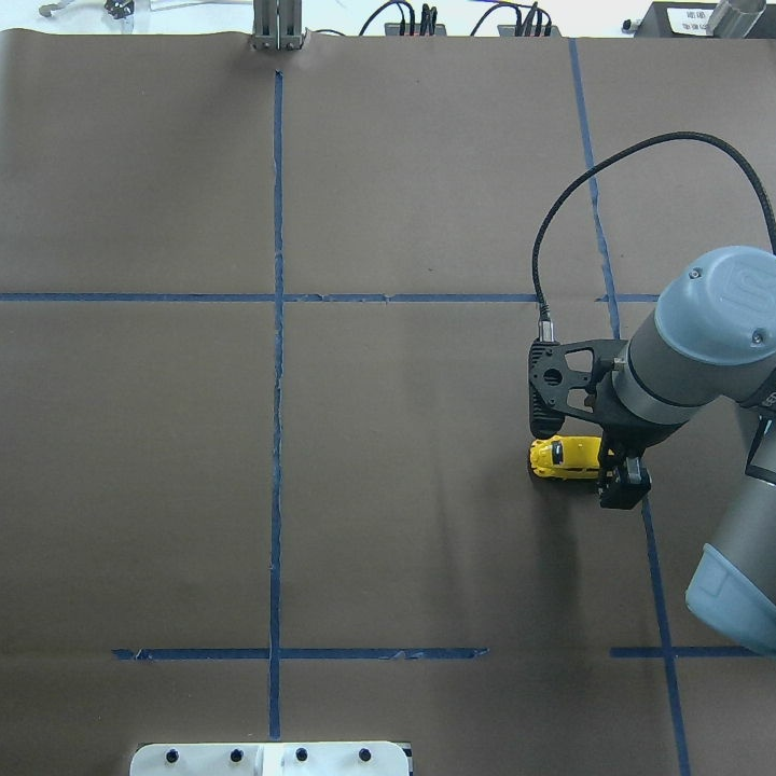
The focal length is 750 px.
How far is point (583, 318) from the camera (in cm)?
89.3
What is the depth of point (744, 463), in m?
0.828
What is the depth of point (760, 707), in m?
0.743
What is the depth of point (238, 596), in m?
0.776
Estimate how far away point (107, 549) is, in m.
0.794
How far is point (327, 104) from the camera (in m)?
0.998
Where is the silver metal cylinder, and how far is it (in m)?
(729, 18), 1.076 m
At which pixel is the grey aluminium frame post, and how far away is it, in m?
(277, 25), 0.991 m
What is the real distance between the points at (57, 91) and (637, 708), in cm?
99.8
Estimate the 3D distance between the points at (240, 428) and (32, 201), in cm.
39.8
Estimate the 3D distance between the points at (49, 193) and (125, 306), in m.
0.188
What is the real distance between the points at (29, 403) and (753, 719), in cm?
81.8
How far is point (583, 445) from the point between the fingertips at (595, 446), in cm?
1.3
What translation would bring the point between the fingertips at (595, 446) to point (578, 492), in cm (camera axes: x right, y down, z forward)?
0.2, 5.3, 5.1
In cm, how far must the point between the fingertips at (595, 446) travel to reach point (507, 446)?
9.7
